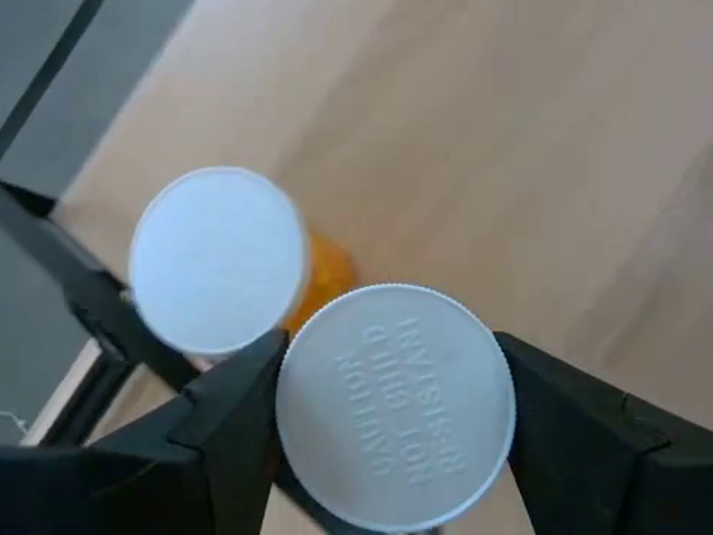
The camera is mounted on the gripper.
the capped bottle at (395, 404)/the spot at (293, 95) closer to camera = capped bottle at (395, 404)
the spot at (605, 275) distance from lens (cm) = 29.4
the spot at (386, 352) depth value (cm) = 9.0
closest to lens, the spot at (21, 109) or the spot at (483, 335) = spot at (483, 335)
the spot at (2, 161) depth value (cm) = 122.3
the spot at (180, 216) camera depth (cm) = 13.8
